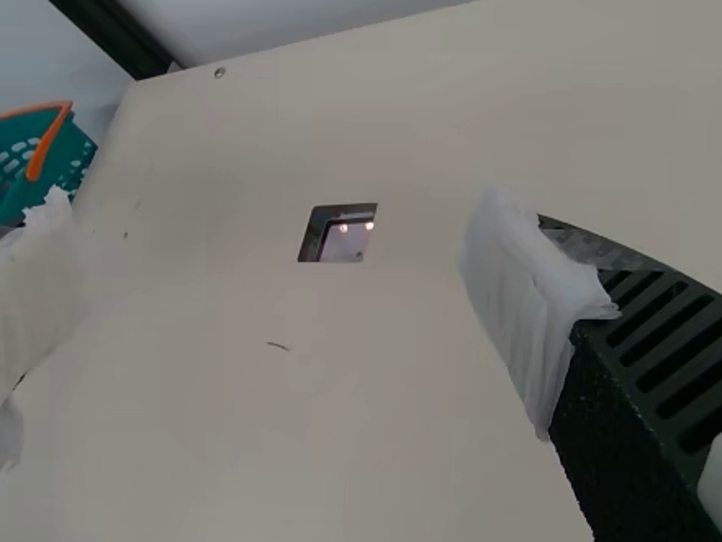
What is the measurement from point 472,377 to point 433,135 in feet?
0.651

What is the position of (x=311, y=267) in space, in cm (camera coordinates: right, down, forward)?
(-3.9, -0.3, 50.5)

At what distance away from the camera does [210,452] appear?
0.474 meters

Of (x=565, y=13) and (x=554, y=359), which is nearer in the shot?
(x=554, y=359)

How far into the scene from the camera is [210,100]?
0.681 meters

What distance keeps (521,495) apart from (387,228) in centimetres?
20.9

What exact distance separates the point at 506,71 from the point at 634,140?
0.121 metres

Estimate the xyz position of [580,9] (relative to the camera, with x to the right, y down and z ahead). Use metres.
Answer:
(0.165, -0.198, 0.486)

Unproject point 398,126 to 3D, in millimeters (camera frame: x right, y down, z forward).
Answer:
(30, -118, 525)

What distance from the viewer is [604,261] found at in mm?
97

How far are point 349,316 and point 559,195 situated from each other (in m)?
0.165

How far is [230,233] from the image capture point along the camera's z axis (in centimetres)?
57.0

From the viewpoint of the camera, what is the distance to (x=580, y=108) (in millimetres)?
446

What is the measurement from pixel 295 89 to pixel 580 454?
0.569 metres

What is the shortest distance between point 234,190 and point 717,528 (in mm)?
558

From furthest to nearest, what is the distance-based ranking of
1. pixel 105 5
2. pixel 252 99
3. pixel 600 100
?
pixel 105 5, pixel 252 99, pixel 600 100

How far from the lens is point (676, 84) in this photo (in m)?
0.419

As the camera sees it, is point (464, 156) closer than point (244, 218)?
Yes

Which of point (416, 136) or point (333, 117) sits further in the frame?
point (333, 117)

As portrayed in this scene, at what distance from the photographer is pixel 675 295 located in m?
0.088

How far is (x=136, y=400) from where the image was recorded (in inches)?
21.06

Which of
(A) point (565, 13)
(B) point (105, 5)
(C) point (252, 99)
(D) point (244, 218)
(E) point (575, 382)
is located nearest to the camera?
(E) point (575, 382)

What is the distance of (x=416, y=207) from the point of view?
480 mm
